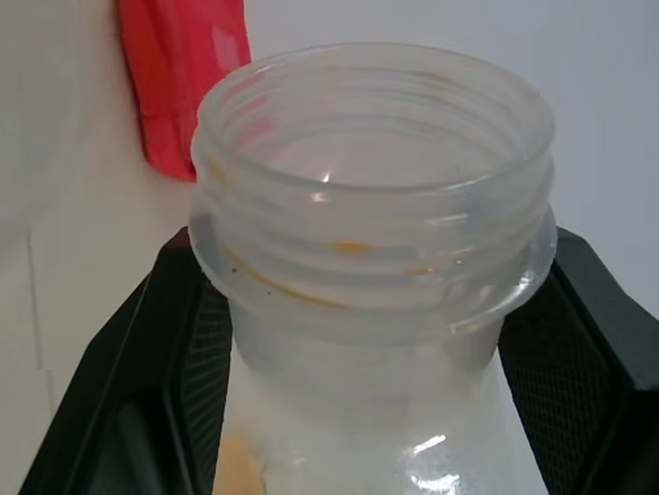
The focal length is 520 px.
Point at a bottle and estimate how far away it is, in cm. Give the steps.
Pixel: (340, 402)
Opposite edges: (203, 269), (548, 269)
Size in pixels = 548 - 203 = 345 px
Real size ≈ 4.7 cm
Depth = focal length × real size / size in pixels = 520 × 4.7 / 345 = 7.1 cm
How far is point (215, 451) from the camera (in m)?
0.075
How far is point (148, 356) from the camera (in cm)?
6.0
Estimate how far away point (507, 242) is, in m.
0.067
